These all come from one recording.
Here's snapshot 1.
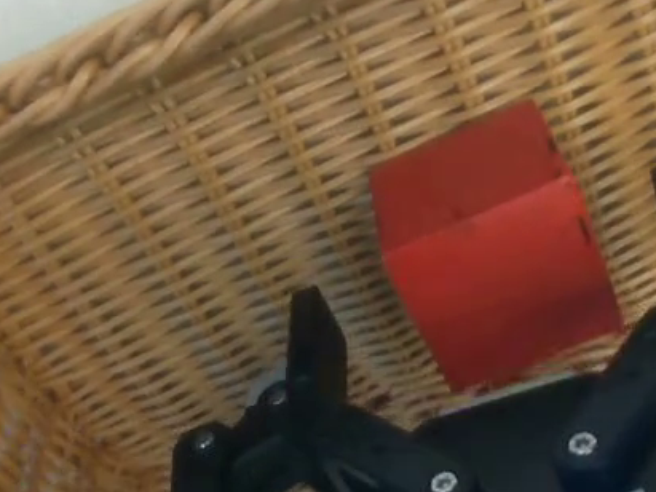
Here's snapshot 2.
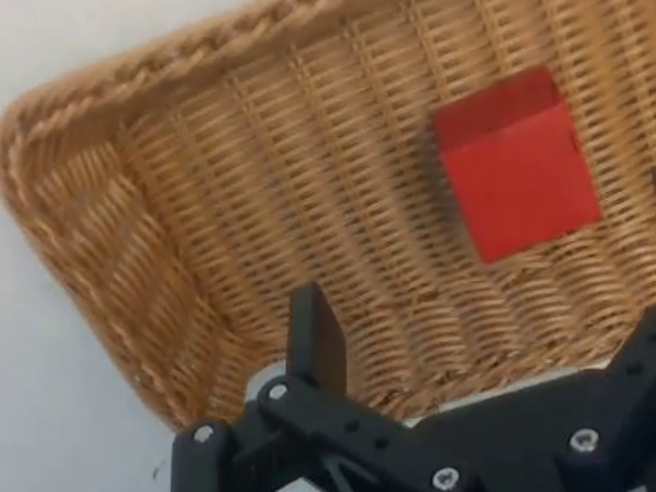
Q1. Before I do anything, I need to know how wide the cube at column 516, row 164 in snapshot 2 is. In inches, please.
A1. 1.9 in

